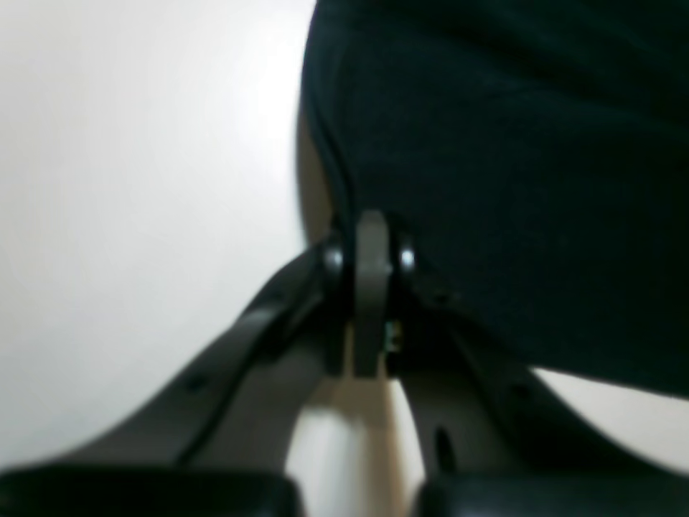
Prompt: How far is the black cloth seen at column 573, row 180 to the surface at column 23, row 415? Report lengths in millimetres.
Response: 205 millimetres

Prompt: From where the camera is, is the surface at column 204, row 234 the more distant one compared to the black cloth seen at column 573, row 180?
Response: no

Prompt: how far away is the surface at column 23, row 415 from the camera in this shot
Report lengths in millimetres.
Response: 115 millimetres

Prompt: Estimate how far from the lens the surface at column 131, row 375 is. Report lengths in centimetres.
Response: 11.8 centimetres

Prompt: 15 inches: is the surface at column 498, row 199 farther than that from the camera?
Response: no

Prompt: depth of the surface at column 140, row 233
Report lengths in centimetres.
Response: 12.2 centimetres

